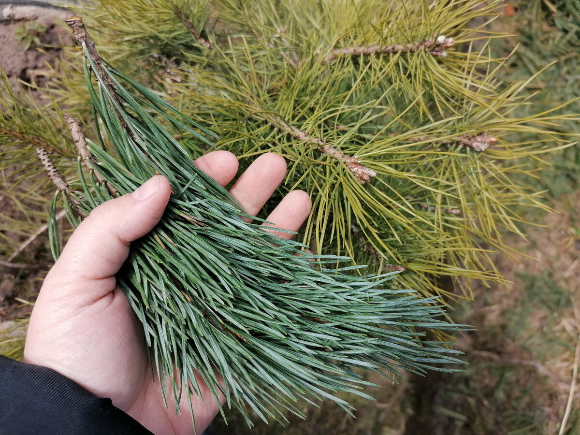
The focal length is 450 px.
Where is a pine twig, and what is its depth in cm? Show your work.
Location: (393, 48)
Endpoints: (325, 56), (453, 43)
Size in pixels = sqrt((453 - 325)**2 + (56 - 43)**2) = 129 px
Actual size ~ 7.0 cm
Depth = focal length * actual size / size in pixels = 450 * 7.0 / 129 = 24.4 cm
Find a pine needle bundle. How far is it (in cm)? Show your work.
Location: (236, 272)
Endpoints: (70, 124), (366, 397)
Size in pixels = sqrt((366 - 70)**2 + (397 - 124)**2) = 403 px
Actual size ~ 17.4 cm
Depth = focal length * actual size / size in pixels = 450 * 17.4 / 403 = 19.4 cm
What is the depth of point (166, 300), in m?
0.184
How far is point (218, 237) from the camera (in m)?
0.192
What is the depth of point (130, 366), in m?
0.229
